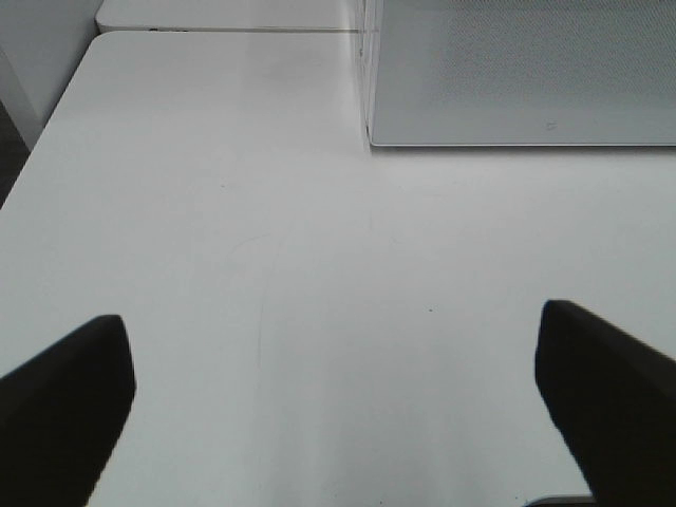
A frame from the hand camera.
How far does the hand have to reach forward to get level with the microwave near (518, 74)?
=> 15.0 inches
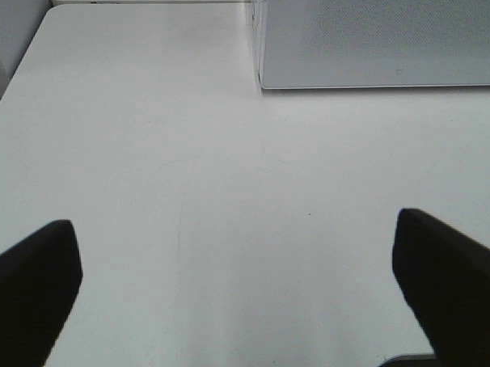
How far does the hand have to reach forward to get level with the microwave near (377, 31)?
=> 15.0 inches
